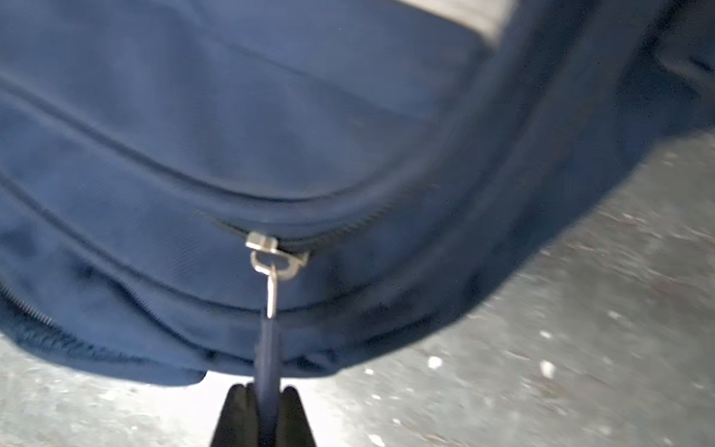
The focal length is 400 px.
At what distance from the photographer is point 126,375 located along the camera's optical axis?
0.599 feet

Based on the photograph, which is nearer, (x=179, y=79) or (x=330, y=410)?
(x=179, y=79)

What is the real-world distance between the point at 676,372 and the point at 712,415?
0.81 inches

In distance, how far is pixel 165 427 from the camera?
0.726 feet

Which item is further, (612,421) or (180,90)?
(612,421)

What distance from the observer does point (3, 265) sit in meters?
0.142

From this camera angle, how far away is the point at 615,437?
0.230 metres

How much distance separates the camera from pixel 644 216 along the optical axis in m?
0.226

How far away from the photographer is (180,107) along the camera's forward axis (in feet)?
0.318

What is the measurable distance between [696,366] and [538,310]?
0.217ft

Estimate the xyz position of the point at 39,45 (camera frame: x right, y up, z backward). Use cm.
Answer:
(-9.1, 4.8, -9.5)

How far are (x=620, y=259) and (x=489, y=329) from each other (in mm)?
67

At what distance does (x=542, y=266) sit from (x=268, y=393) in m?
0.175

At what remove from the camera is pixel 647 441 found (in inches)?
9.07

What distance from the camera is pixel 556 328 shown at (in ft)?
0.743

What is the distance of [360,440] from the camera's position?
225mm

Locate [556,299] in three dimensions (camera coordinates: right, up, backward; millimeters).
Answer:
(91, -32, -226)

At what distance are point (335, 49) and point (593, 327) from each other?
0.629 feet

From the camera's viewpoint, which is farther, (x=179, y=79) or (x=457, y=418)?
(x=457, y=418)

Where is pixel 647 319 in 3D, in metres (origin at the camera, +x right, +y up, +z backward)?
(0.129, -0.039, -0.228)
